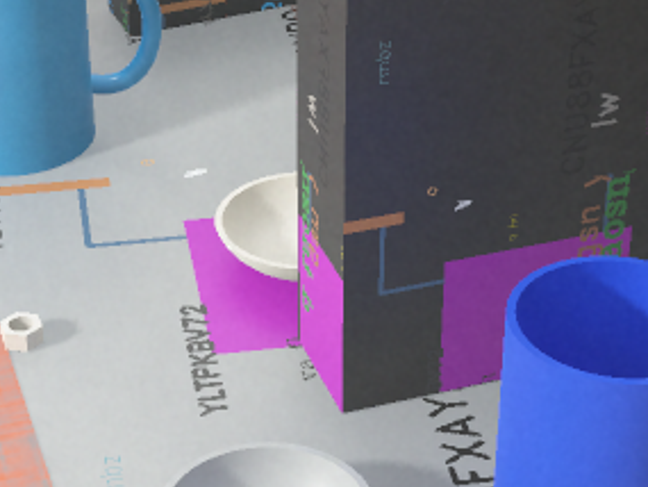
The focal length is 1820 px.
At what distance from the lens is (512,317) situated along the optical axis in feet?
1.94

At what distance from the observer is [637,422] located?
0.57 m

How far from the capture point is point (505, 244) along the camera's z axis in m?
0.71

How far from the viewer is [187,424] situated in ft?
2.37

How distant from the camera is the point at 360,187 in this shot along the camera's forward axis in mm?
675
